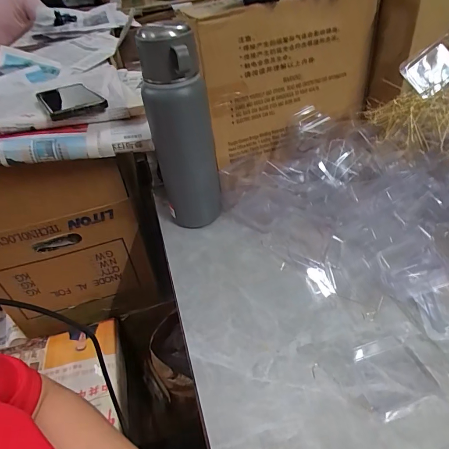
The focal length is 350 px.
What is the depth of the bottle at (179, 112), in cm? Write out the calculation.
Edges: (162, 22), (196, 227)
Physical span ≈ 28.4 cm
Span in pixels = √((196 - 162)² + (227 - 22)²) = 208 px
Distance from the camera = focal length × physical span / span in pixels = 350 × 28.4 / 208 = 47.8 cm
